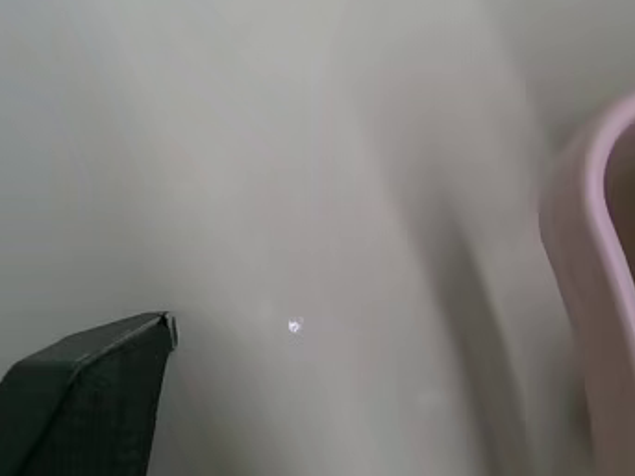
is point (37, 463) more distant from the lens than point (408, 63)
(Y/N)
N

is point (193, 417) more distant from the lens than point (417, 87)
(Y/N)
N

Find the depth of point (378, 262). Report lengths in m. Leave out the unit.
0.124

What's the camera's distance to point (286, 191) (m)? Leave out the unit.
0.124

